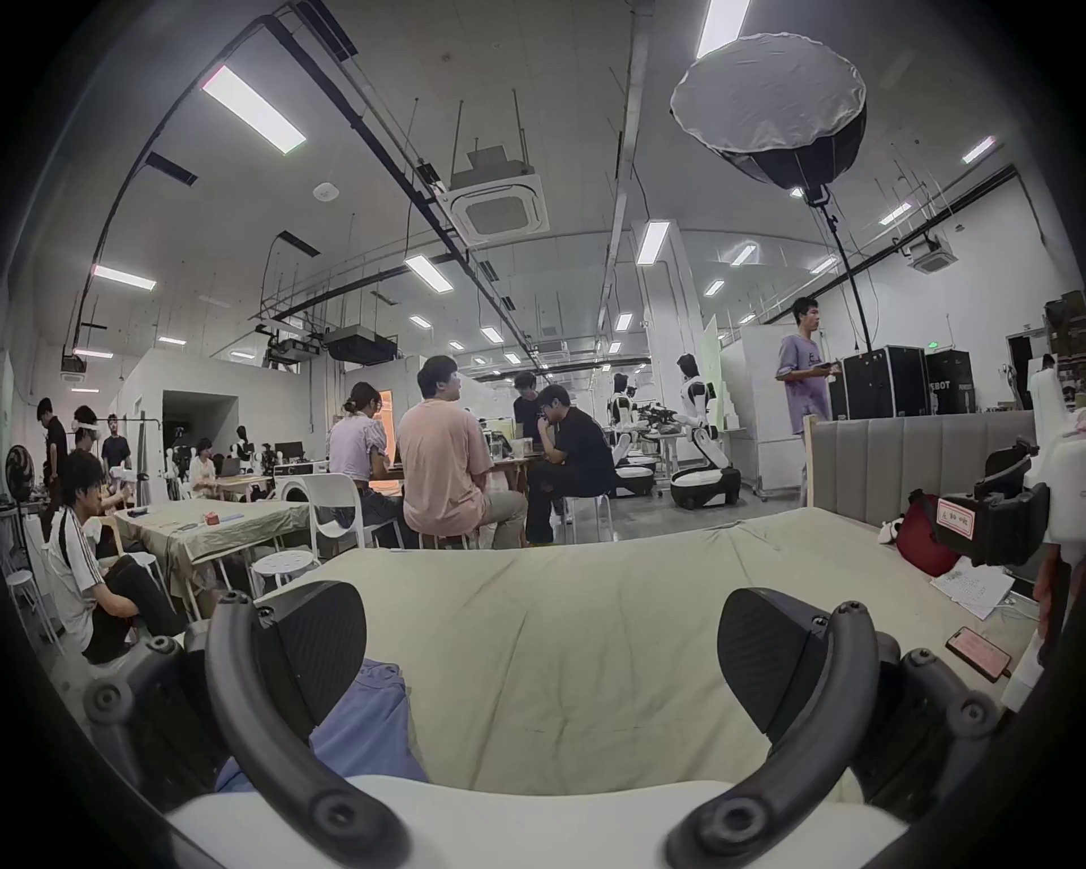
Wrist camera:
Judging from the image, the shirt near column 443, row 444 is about 0.7m long.
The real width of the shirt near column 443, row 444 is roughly 0.5m.
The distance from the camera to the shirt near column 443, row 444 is 1.5m.
